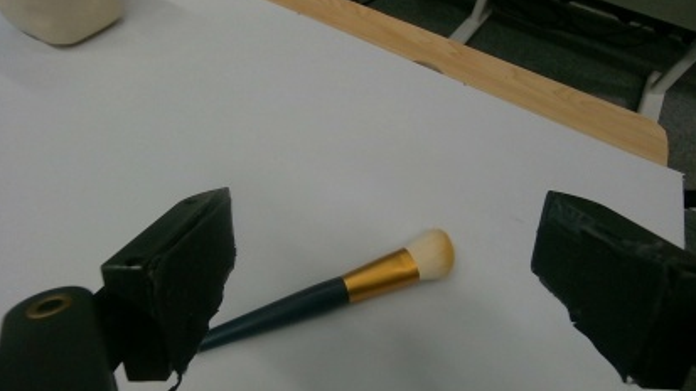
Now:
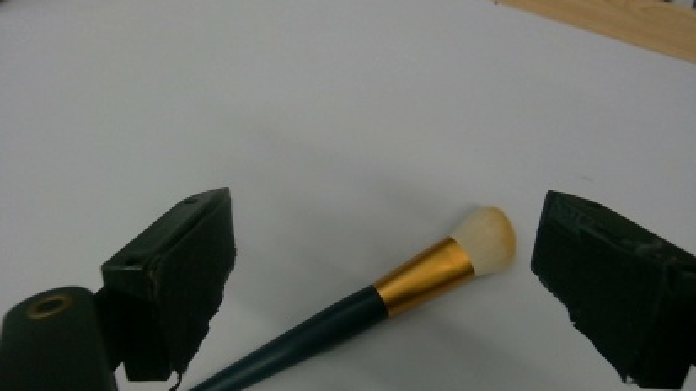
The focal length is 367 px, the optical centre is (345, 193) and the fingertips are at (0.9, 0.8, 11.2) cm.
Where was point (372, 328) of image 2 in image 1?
[335, 310]
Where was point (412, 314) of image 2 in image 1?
[368, 303]
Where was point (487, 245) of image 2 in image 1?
[430, 255]
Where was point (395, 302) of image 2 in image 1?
[356, 291]
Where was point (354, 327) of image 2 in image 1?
[322, 306]
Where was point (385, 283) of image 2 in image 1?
[350, 276]
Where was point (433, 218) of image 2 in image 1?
[394, 235]
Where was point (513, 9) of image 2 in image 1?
[478, 90]
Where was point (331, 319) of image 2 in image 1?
[304, 297]
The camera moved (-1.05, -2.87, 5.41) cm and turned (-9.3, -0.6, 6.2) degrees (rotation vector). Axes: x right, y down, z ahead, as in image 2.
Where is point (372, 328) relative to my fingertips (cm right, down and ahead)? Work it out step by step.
In image 1: (335, 310)
Lens distortion: small
Corrected for the turn = (335, 310) rotated by (9.3, 0.6, -6.2) degrees = (348, 247)
Shift in y = 247 - 328 = -81 px
Pixels from centre = 247 - 193 = 54 px
Depth = (focal length * move down - pixels from centre * move ahead) / shift = (367 * (-2.87) - 54 * 5.41) / (-81) = (-1053.29 - 292.14) / (-81) = -1345.43 / (-81) = 16.6 cm
Right of the camera = (x - centre x) * depth / focal length = (372 - 345) * 16.6 / 367 = 1.2 cm
Down from the camera = (y - centre y) * depth / focal length = (328 - 193) * 16.6 / 367 = 6.1 cm
From the fingertips = (right, down, depth) - fingertips = (1.2, 6.1, 16.6) - (0.9, 0.8, 11.2) = (0.3, 5.3, 5.4) cm
Between the fingers? no
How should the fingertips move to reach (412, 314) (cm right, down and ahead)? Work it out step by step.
In image 1: (368, 303)
Lens distortion: small
Corrected for the turn = (368, 303) rotated by (9.3, 0.6, -6.2) degrees = (379, 238)
Shift in y = 238 - 314 = -76 px
Pixels from centre = 238 - 193 = 45 px
Depth = (focal length * move down - pixels from centre * move ahead) / shift = (367 * (-2.87) - 45 * 5.41) / (-76) = (-1053.29 - 243.45) / (-76) = -1296.74 / (-76) = 17.1 cm
Right of the camera = (x - centre x) * depth / focal length = (412 - 345) * 17.1 / 367 = 3.1 cm
Down from the camera = (y - centre y) * depth / focal length = (314 - 193) * 17.1 / 367 = 5.6 cm
From the fingertips = (right, down, depth) - fingertips = (3.1, 5.6, 17.1) - (0.9, 0.8, 11.2) = (2.2, 4.8, 5.9) cm
Between the fingers? no
